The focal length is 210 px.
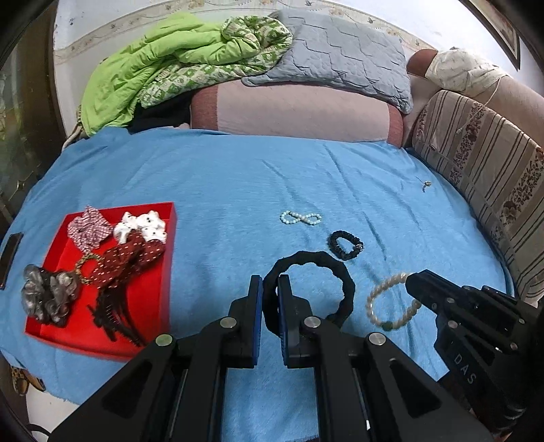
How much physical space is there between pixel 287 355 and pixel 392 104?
2.966ft

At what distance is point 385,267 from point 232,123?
58.9cm

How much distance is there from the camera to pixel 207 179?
0.407 meters

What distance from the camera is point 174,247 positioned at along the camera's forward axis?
281mm

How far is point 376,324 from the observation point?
0.696ft

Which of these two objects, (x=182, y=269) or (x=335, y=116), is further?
(x=335, y=116)

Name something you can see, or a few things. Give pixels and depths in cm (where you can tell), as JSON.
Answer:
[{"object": "dark phone", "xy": [10, 258]}, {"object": "blue blanket", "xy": [221, 177], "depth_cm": 41.7}, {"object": "small black scrunchie", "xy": [345, 244], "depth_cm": 31.5}, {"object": "striped cushion", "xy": [482, 170]}, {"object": "large black scrunchie", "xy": [339, 271], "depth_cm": 12.4}, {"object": "pale bead bracelet", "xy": [301, 218]}]

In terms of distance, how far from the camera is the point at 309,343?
7.1cm

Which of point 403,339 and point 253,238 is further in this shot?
point 253,238

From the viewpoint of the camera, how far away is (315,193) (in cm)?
40.4

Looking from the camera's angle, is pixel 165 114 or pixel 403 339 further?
pixel 165 114

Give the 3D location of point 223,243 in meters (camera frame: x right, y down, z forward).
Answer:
(-0.068, 0.024, 0.296)

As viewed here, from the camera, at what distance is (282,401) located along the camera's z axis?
157 millimetres

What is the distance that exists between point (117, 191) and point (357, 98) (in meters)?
0.780

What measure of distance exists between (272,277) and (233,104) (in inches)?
24.33

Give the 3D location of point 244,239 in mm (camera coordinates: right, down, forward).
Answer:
(-37, 17, 306)

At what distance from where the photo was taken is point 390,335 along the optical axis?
208 millimetres

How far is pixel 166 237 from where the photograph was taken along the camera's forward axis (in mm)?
250
